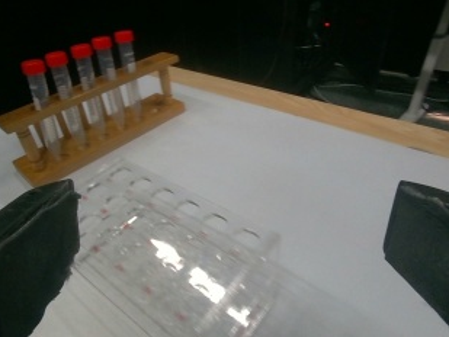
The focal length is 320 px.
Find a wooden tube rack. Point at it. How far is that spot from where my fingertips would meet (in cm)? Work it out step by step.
Where the fingertips would meet: at (223, 192), depth ≈ 11.2 cm
Wooden tube rack: at (39, 167), depth ≈ 37.1 cm
Forward = object depth - fingertip depth = 37.1 - 11.2 = 25.9 cm
Right of the fingertips ≈ -19.6 cm
Down from the fingertips ≈ -1.4 cm
Total distance = √(forward² + right² + down²) = √(25.9² + (-19.6)² + (-1.4)²) = 32.5 cm
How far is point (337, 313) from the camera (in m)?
0.221
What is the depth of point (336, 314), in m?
0.220
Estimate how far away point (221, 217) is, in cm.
20.7
